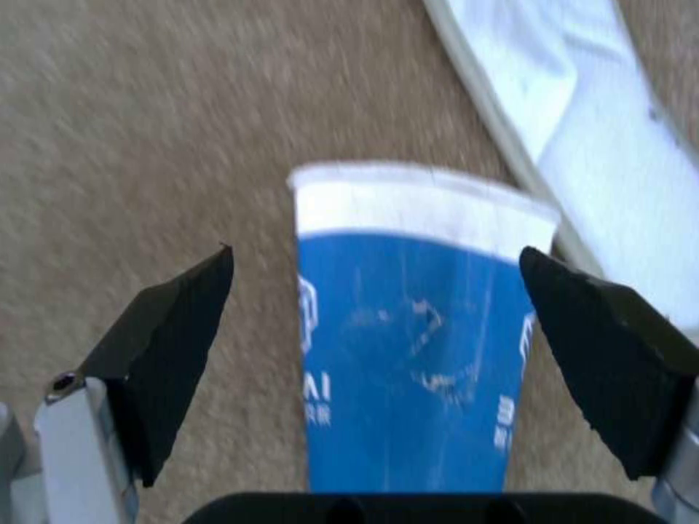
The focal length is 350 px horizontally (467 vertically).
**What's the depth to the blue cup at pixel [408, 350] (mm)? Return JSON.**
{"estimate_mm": 142}

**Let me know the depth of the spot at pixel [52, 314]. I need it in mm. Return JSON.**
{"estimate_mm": 144}

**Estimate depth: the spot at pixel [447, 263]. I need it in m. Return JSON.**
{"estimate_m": 0.145}

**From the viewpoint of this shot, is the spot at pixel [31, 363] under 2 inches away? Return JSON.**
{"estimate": false}

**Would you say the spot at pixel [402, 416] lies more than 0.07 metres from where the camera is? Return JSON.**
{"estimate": true}

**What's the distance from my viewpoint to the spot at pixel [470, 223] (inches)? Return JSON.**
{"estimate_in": 5.8}

